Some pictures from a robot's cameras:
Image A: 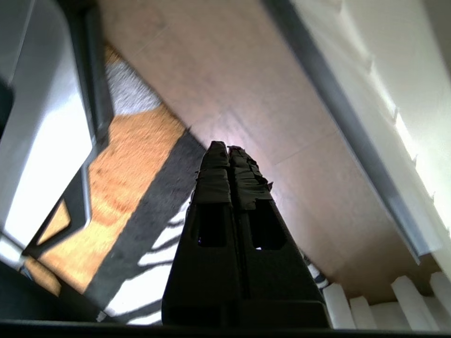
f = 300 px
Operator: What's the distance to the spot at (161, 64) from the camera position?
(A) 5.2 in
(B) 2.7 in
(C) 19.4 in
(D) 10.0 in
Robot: C
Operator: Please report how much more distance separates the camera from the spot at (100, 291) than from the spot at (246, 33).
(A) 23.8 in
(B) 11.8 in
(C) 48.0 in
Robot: B
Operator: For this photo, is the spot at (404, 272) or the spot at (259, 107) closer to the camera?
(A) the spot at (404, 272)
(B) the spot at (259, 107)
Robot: B
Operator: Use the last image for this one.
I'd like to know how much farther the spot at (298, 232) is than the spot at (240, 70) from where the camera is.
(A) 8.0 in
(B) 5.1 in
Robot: A
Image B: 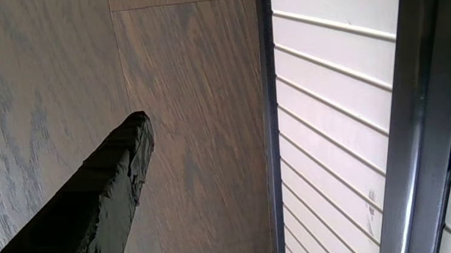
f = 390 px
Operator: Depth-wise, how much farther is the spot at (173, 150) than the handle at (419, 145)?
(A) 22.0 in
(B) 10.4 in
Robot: B
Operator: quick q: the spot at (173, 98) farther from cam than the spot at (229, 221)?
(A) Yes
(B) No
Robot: B
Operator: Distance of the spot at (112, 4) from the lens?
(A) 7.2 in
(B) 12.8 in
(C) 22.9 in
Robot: B
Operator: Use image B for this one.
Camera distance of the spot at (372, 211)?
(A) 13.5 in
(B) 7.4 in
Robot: B
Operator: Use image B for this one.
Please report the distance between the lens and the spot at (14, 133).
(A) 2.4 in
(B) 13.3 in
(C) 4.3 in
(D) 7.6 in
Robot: B
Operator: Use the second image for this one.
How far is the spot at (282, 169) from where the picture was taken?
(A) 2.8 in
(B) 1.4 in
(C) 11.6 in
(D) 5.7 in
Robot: C
